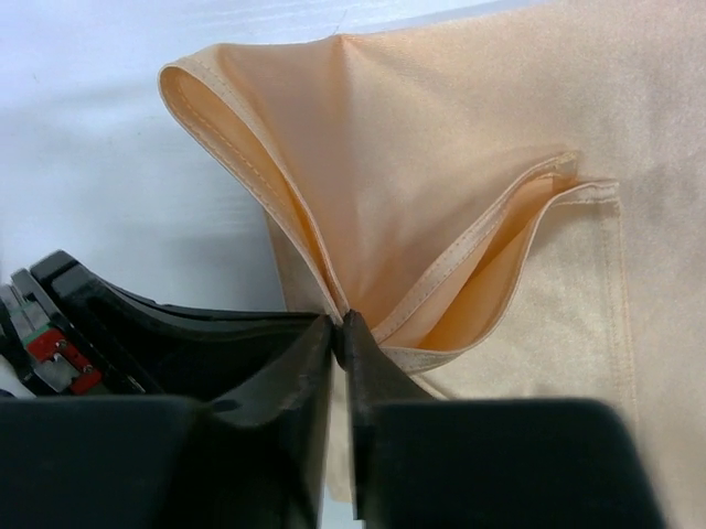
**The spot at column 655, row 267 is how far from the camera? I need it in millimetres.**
179

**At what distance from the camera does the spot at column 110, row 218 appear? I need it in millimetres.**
236

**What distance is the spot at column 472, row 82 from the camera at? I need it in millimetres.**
170

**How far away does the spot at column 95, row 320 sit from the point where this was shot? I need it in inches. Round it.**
5

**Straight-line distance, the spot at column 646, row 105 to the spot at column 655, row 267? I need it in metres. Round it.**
0.06

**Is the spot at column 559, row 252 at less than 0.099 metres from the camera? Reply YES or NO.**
NO

